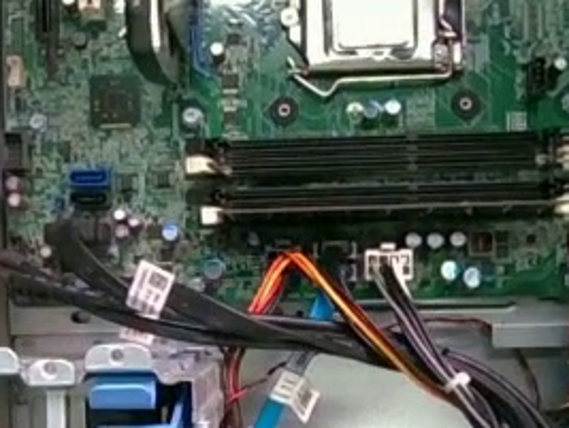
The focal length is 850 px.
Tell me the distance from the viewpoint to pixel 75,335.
~36 cm
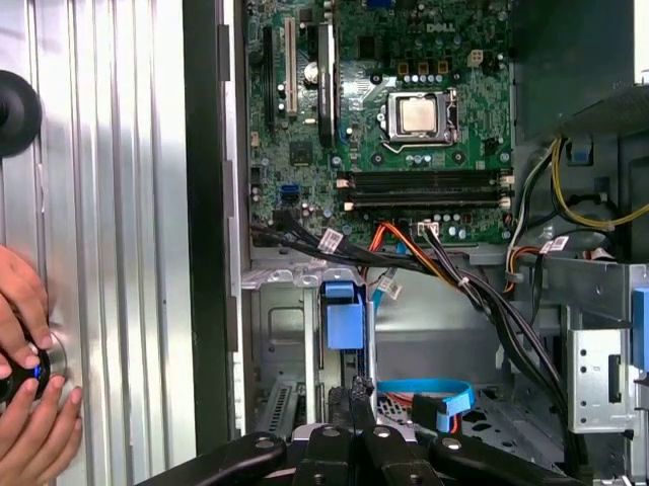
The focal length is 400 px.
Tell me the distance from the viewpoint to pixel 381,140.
~37 cm
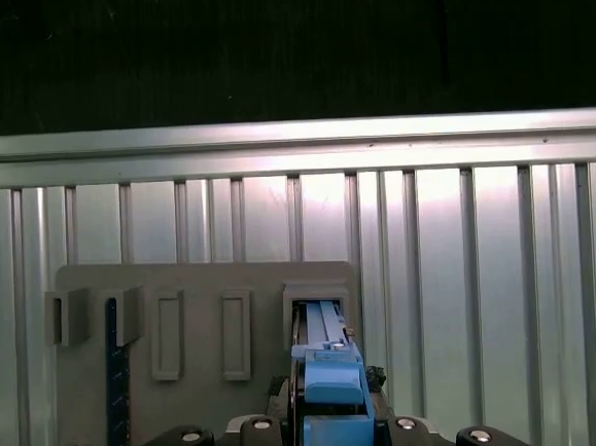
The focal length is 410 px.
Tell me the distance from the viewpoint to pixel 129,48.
~111 cm
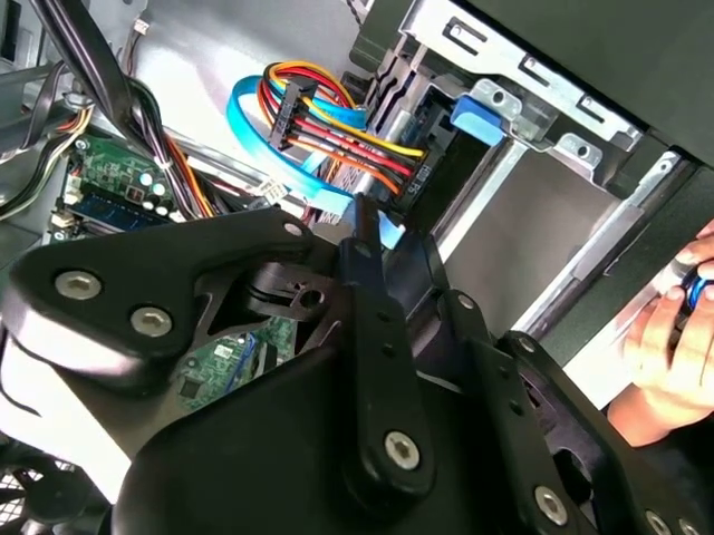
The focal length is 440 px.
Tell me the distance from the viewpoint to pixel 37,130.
~21 cm
